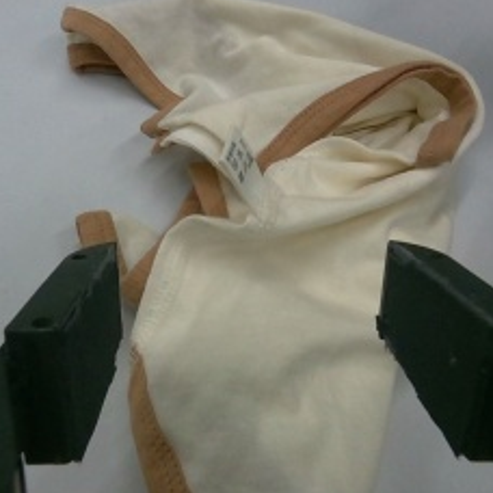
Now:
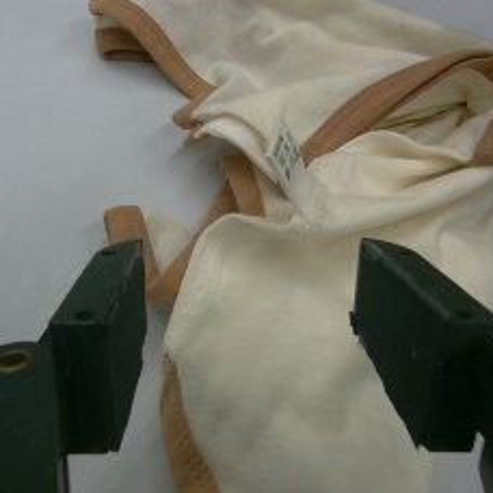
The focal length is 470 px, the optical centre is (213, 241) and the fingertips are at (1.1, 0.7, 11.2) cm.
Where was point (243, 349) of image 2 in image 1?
[204, 339]
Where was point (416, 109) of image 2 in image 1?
[370, 116]
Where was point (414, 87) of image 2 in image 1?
[364, 96]
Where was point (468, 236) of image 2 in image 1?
[417, 233]
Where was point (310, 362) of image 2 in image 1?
[265, 349]
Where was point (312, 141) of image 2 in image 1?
[271, 147]
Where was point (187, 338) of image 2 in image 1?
[152, 331]
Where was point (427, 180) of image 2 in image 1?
[375, 182]
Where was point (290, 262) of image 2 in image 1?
[248, 259]
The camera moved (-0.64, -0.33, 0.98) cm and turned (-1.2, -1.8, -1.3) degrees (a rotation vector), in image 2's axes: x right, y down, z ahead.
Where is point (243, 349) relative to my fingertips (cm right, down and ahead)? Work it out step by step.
Match in image 1: (204, 339)
Lens distortion: small
Corrected for the turn = (204, 339) rotated by (1.2, 1.8, 1.3) degrees = (217, 329)
Shift in x = 217 − 243 = -26 px
Pixels from centre = 217 − 213 = 4 px
Depth = (focal length × move right − pixels from centre × move ahead) / shift = (470 × (-0.64) − 4 × 0.98) / (-26) = (-300.8 − 3.92) / (-26) = -304.72 / (-26) = 11.7 cm
Right of the camera = (x − centre x) × depth / focal length = (243 − 213) × 11.7 / 470 = 0.7 cm
Down from the camera = (y − centre y) × depth / focal length = (349 − 241) × 11.7 / 470 = 2.7 cm
From the fingertips = (right, down, depth) − fingertips = (0.7, 2.7, 11.7) − (1.1, 0.7, 11.2) = (-0.4, 2.0, 0.5) cm
Between the fingers? no
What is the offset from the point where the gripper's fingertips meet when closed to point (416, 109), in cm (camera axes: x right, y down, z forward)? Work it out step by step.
Match in image 1: (370, 116)
Lens distortion: small
Corrected for the turn = (370, 116) rotated by (1.2, 1.8, 1.3) degrees = (391, 108)
Shift in x = 391 − 416 = -25 px
Pixels from centre = 391 − 213 = 178 px
Depth = (focal length × move right − pixels from centre × move ahead) / shift = (470 × (-0.64) − 178 × 0.98) / (-25) = (-300.8 − 174.44) / (-25) = -475.24 / (-25) = 19.0 cm
Right of the camera = (x − centre x) × depth / focal length = (416 − 213) × 19.0 / 470 = 8.2 cm
Down from the camera = (y − centre y) × depth / focal length = (109 − 241) × 19.0 / 470 = -5.3 cm
From the fingertips = (right, down, depth) − fingertips = (8.2, -5.3, 19.0) − (1.1, 0.7, 11.2) = (7.1, -6.0, 7.8) cm
Between the fingers? no
